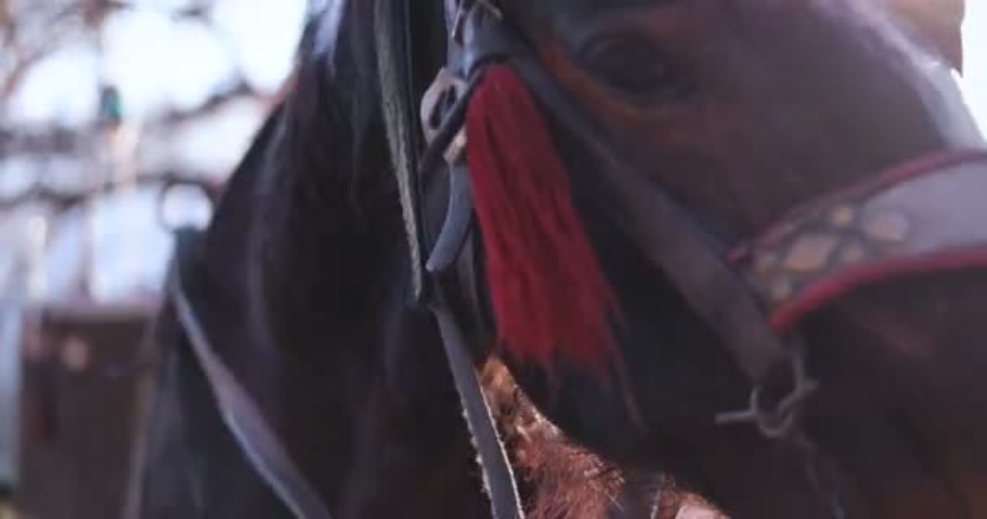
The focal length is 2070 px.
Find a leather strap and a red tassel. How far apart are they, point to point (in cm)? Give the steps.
Leather strap: pixel (668, 237), depth ~ 92.7 cm
Red tassel: pixel (534, 234), depth ~ 97.7 cm
Gap across the image ~ 5.9 cm
Depth gap = 97.7 - 92.7 = 5.0 cm
Distance = sqrt(gap across the image**2 + depth gap**2) = sqrt(5.9**2 + 5.0**2) = 7.7 cm
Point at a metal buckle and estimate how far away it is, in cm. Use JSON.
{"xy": [784, 406], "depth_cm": 88.6}
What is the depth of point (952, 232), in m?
0.848
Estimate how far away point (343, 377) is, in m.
1.238
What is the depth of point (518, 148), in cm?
98.3
